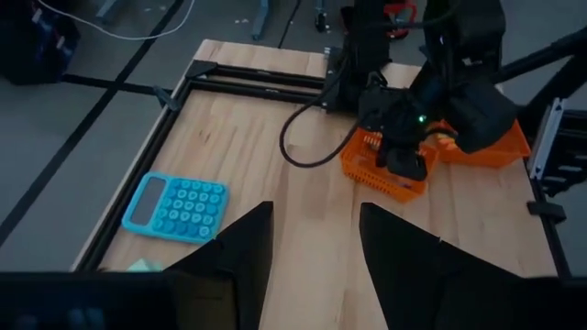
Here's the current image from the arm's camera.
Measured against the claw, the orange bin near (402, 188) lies right.
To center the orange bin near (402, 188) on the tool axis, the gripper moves 17.0 cm right and 15.0 cm down.
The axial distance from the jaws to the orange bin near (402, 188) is 36.7 cm.
